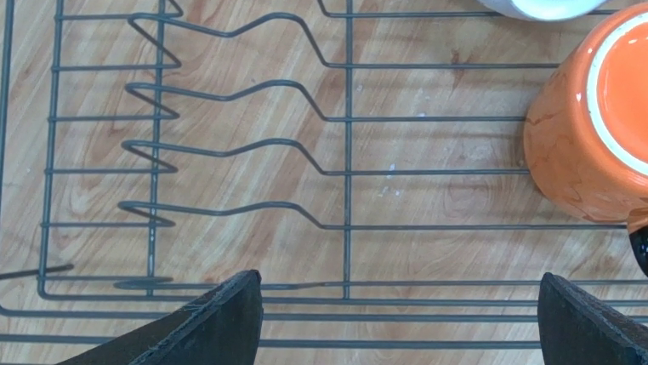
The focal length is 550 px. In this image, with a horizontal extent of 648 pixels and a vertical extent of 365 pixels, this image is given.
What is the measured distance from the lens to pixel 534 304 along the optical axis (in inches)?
11.88

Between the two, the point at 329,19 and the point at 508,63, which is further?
the point at 329,19

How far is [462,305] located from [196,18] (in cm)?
23.8

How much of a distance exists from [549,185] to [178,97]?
22.6cm

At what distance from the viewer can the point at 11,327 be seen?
35.3 cm

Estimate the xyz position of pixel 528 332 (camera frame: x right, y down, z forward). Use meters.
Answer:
(0.118, 0.086, 0.301)

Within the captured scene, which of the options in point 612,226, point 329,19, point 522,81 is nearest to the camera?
point 612,226

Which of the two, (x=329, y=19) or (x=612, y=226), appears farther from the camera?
(x=329, y=19)

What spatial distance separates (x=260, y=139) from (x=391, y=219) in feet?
0.303

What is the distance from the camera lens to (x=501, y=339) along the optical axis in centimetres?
30.3

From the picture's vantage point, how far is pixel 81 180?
359 mm

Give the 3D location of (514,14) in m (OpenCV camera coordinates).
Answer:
(0.094, -0.083, 0.268)

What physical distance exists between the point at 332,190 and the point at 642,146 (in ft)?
0.581

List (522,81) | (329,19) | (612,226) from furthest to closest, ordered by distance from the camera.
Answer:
1. (329,19)
2. (522,81)
3. (612,226)

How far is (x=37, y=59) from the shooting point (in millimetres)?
375

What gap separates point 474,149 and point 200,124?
0.544 ft

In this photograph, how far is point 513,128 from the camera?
319 mm

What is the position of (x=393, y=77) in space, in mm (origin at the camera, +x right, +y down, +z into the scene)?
(43, -63, 335)

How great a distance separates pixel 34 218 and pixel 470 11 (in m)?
0.293

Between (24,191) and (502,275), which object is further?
(24,191)

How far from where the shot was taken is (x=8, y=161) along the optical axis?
36.9 cm

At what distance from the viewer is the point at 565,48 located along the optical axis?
32.0 cm

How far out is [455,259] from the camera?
1.030 ft
